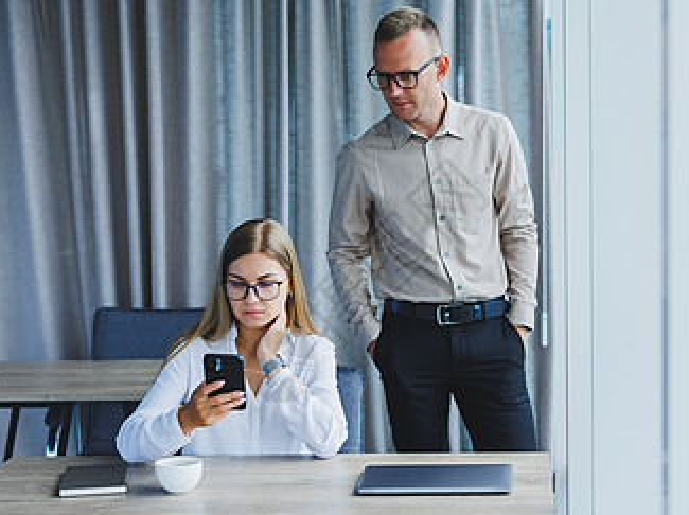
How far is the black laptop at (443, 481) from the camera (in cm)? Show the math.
Edge pixels: (357, 479), (512, 479)
Physical size ≈ 31.4 cm
Size in the image = 512 − 357 = 155 px
Focal length ≈ 1000 px
Depth = focal length × physical size ÷ size in the image = 1000 × 31.4 ÷ 155 = 202.6 cm
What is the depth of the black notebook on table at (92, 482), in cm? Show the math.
Edge pixels: (58, 482), (126, 478)
Physical size ≈ 14.4 cm
Size in the image = √((126 − 58)² + (482 − 478)²) = 68 px
Depth = focal length × physical size ÷ size in the image = 1000 × 14.4 ÷ 68 = 211.8 cm
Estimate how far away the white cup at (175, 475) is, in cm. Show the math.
Edge pixels: (153, 471), (203, 471)
Physical size ≈ 9.9 cm
Size in the image = 203 − 153 = 50 px
Depth = focal length × physical size ÷ size in the image = 1000 × 9.9 ÷ 50 = 198.0 cm
